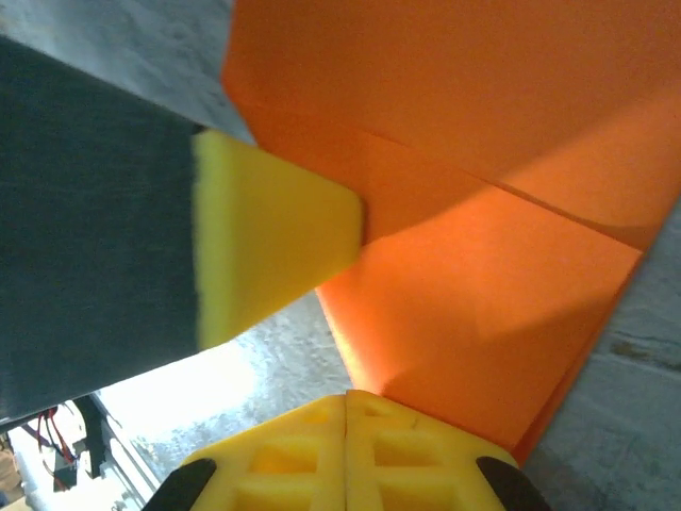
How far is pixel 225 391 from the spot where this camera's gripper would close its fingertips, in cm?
7.8

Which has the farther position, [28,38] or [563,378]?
[28,38]

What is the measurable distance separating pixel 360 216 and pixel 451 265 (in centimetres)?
2.2

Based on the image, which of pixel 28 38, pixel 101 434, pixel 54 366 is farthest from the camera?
pixel 101 434

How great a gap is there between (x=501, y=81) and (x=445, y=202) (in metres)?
0.022

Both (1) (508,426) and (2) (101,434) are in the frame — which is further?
(2) (101,434)

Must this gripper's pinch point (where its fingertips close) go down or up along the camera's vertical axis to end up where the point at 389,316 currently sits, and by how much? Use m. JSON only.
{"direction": "up", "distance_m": 0.022}

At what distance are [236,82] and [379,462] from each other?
95mm

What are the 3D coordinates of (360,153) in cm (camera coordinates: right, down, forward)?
(0.4, -2.2, 8.8)

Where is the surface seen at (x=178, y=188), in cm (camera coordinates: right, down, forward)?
(-2.4, -1.0, 6.2)

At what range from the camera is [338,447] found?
0.067 metres

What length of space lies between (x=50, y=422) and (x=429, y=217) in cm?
40.6

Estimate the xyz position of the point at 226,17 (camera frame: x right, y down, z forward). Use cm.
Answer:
(-3.0, -6.1, 10.6)

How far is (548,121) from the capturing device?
6.4 cm

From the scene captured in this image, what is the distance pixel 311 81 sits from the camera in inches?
3.63

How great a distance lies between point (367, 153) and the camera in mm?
87

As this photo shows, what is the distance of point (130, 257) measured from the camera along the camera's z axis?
0.204ft

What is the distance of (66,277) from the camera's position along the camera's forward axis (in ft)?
0.199

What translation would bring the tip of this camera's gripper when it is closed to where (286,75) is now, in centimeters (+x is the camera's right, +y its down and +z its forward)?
(-1.4, -7.7, 0.3)

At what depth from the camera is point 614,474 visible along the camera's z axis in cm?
7.0

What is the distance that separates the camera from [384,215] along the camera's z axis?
0.087 m

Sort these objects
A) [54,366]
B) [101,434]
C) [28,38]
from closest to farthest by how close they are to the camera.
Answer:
[54,366], [28,38], [101,434]

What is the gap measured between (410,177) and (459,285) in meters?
0.023

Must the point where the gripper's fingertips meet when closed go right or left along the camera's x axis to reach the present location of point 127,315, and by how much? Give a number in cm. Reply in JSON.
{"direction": "left", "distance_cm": 3.4}

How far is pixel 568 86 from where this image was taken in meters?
0.061

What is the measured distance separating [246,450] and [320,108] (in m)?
0.070
